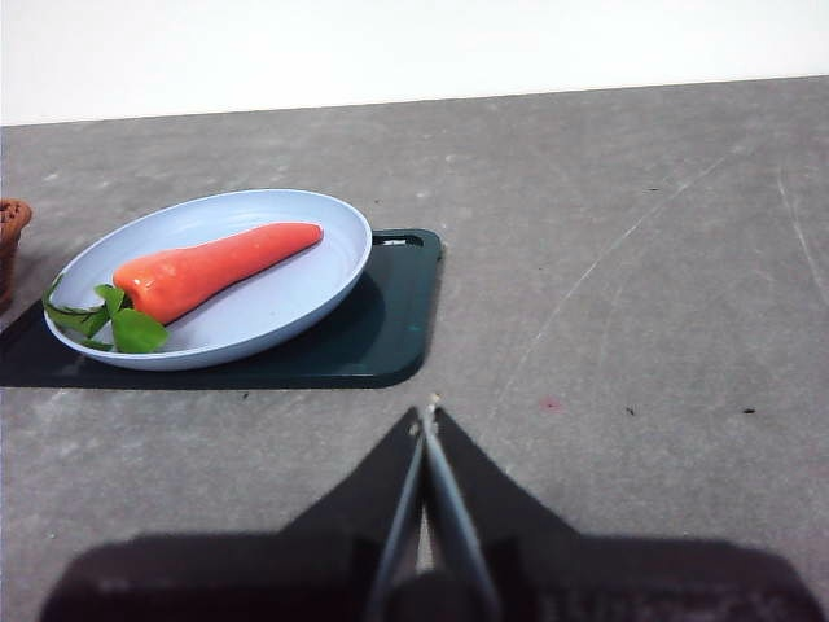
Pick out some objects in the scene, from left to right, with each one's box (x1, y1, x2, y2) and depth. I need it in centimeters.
- black tray: [0, 229, 440, 390]; 33.5 cm
- brown wicker basket: [0, 198, 32, 312]; 38.7 cm
- light blue plate: [45, 189, 372, 371]; 36.6 cm
- orange toy carrot: [113, 223, 323, 324]; 33.9 cm

